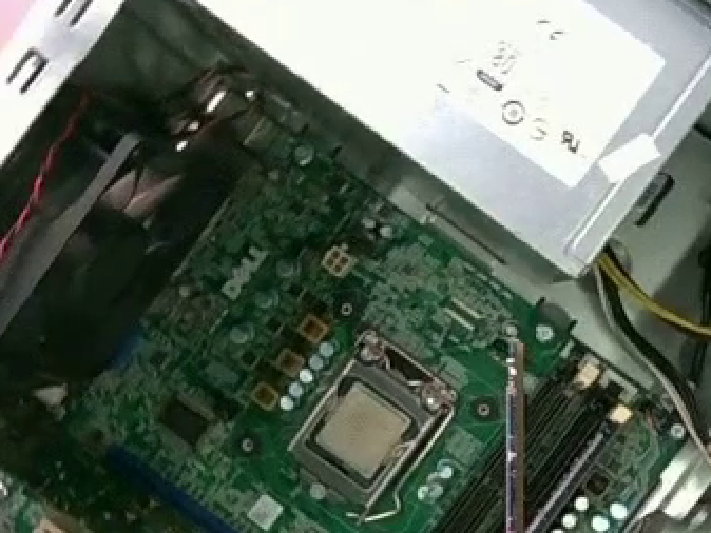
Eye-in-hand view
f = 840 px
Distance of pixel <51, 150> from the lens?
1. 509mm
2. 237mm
2.
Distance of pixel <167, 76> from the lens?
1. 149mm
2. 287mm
2.
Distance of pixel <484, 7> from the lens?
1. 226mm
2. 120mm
1.
